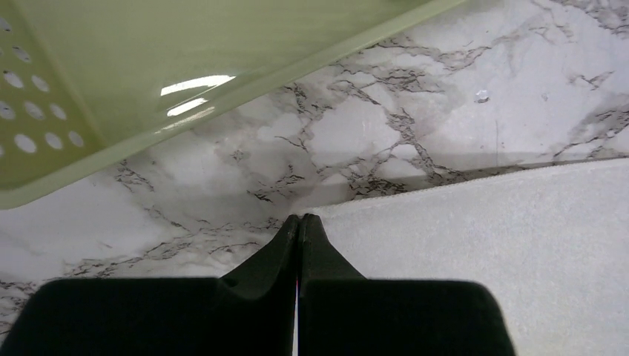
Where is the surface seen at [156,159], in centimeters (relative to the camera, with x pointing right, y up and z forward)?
(-9.5, 1.4, 18.9)

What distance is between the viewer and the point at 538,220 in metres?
0.231

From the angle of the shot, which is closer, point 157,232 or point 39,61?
point 39,61

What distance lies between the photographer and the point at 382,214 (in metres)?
0.216

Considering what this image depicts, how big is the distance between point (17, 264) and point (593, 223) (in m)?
0.387

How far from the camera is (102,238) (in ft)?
0.629

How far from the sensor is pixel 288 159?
200mm

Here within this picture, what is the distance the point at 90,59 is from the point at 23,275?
133 mm

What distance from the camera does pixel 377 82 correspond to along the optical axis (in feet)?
0.655

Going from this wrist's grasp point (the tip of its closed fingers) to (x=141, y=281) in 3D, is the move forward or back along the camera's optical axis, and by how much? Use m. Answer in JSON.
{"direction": "back", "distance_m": 0.115}

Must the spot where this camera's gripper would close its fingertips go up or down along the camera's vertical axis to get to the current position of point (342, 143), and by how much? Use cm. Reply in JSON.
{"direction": "up", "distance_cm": 4.3}

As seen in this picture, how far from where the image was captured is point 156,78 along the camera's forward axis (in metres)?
0.179

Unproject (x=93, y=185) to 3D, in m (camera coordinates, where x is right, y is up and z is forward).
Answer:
(-0.131, -0.002, 0.186)

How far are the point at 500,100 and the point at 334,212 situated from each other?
13.4 centimetres

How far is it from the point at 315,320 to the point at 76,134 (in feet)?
0.593

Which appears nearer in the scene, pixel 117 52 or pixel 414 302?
pixel 414 302

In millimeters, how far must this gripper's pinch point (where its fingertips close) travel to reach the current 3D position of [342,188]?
65

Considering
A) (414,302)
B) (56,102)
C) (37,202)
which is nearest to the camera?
(414,302)

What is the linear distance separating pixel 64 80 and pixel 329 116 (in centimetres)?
14.7

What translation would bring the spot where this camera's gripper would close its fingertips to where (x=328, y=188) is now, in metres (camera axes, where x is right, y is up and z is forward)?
(0.014, 0.014, 0.057)

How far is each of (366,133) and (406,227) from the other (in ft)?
0.231

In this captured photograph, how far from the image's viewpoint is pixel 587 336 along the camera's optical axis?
254 mm

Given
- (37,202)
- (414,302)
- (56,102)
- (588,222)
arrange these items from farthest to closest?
(588,222), (37,202), (56,102), (414,302)

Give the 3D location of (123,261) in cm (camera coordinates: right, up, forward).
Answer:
(-11.9, -4.9, 19.6)

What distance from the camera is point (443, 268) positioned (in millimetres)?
228

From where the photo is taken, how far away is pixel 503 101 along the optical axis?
0.214m
